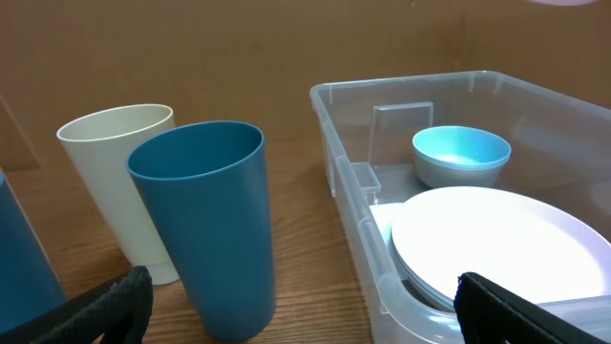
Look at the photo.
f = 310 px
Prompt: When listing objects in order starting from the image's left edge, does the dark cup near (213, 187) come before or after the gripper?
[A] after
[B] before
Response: [B] before

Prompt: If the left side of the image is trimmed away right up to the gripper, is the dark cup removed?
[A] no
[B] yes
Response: [B] yes

